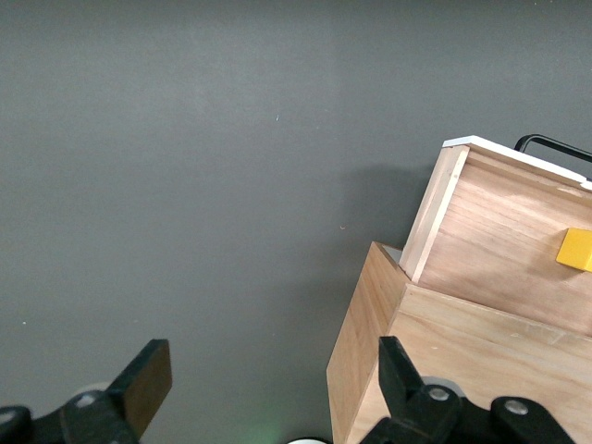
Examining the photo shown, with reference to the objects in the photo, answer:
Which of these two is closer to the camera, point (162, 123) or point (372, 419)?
point (372, 419)

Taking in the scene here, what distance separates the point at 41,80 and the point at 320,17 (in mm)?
451

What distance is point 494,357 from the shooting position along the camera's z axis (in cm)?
41.1

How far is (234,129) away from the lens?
1.890 ft

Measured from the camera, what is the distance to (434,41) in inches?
21.30

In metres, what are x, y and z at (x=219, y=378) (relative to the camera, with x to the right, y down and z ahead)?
(-0.149, 0.288, 0.672)

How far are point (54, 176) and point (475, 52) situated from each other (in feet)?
2.32

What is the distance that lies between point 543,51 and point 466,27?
12.3 centimetres

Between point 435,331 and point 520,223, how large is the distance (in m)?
0.21

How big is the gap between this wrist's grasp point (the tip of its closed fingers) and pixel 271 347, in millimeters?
519

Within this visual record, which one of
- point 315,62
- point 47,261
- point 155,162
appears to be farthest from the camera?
point 47,261

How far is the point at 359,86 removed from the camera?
0.56 metres

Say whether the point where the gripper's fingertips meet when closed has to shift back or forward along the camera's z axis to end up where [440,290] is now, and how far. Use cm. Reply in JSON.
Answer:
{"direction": "forward", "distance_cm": 32.9}

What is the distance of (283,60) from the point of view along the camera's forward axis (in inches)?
21.78

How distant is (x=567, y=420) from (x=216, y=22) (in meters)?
0.71

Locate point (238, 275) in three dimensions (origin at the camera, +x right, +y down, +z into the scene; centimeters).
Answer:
(-10.6, 8.6, 62.8)

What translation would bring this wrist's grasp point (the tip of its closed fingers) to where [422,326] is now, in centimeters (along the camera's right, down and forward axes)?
(15.0, 5.2, 24.1)

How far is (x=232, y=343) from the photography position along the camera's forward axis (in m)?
0.66

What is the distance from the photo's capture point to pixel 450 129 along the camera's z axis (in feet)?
1.86

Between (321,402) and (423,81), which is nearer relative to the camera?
(423,81)

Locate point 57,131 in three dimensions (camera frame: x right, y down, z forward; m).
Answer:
(-0.395, -0.154, 0.582)

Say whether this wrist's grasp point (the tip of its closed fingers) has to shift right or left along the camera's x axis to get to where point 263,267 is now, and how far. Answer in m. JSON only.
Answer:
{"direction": "left", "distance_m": 0.052}

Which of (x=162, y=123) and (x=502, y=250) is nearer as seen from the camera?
(x=502, y=250)

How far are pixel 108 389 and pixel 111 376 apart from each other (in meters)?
0.68

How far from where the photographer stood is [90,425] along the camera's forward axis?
96mm

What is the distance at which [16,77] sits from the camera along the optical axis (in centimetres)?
56.5

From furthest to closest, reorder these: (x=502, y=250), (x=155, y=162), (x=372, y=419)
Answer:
(x=155, y=162)
(x=502, y=250)
(x=372, y=419)
